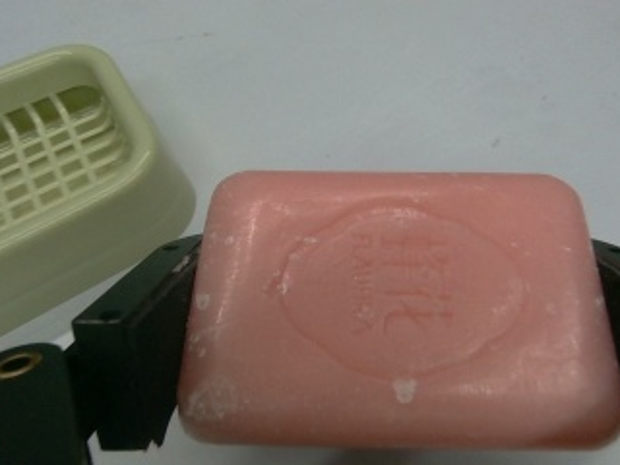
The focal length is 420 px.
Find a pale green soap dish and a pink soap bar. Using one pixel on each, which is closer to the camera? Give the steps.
Pale green soap dish: pixel (53, 111), depth: about 16.8 cm
Pink soap bar: pixel (398, 320), depth: about 7.1 cm
Comparison: 7.1 < 16.8
Answer: pink soap bar
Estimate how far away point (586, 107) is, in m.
0.179
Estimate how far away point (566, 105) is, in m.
0.179
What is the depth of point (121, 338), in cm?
6.2
